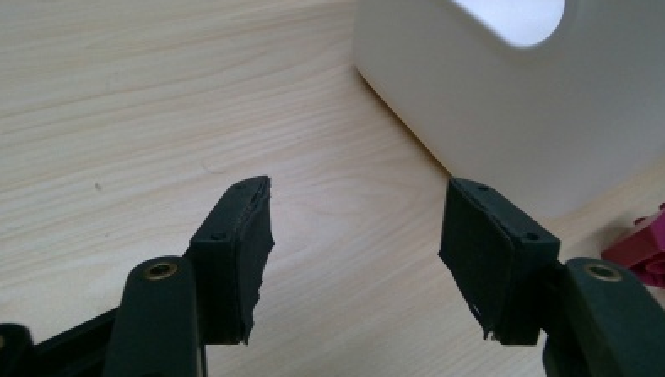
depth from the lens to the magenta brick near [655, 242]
0.162 m.
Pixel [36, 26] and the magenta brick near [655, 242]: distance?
0.377 m.
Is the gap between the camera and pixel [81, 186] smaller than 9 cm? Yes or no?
No.
